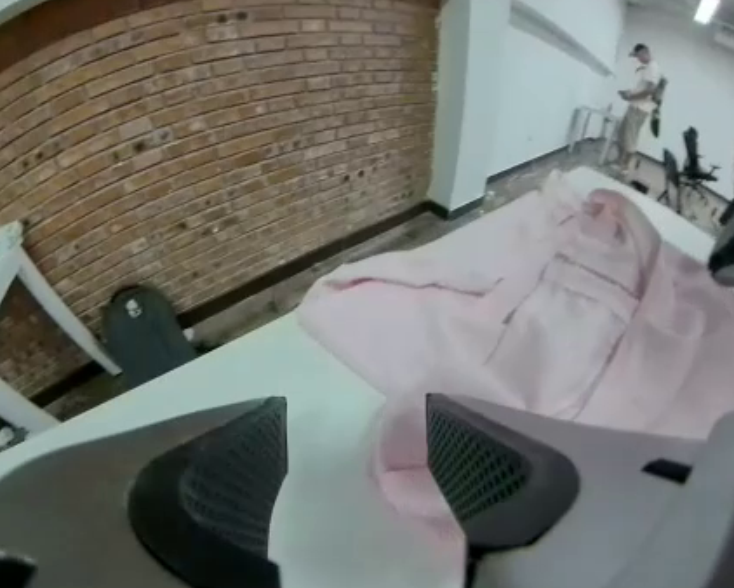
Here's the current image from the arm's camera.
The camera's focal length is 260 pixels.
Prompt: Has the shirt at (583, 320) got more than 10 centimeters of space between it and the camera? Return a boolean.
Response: True

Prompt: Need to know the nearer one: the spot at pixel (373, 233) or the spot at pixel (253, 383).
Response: The spot at pixel (253, 383).

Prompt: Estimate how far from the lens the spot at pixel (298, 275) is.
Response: 138.8 centimeters.

